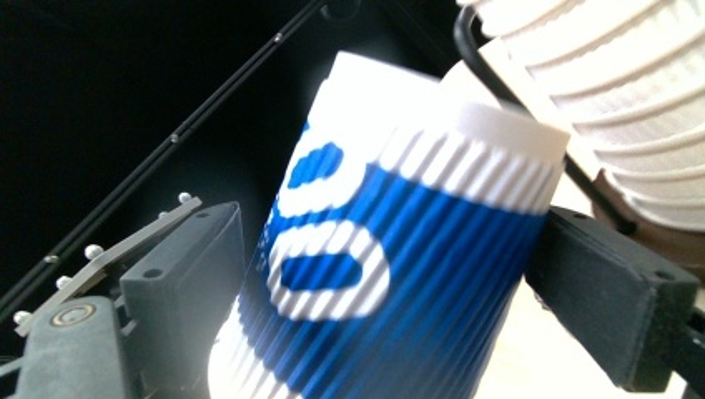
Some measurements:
The blue-and-white ribbed paper cup located at 391,250 from the point at 90,162, distance (mm)? Tell me briefly.
Answer: Straight line: 1248 millimeters.
In this picture, how far from the camera is the blue-and-white ribbed paper cup located at 391,250 (mm)? Tell me briefly.
Answer: 60 millimeters or so.
In this picture, how far from the camera is the point at 163,123 (mm)? Tell me briefly.
Answer: Somewhere near 1131 millimeters.
Is the point at 168,288 nearer to the point the photo was taken from than the point at 30,210?
Answer: Yep.
At what distance from the camera does the point at 383,266 appear (mm)? Tell me briefly.
Answer: The depth is 60 millimeters.
distance camera the point at 261,103
Answer in mm. Tell me briefly.
Answer: It's roughly 1277 millimeters from the lens.
What's the range from the camera to the point at 90,162 (mm)? Tell me briefly.
Answer: Looks like 1041 millimeters.
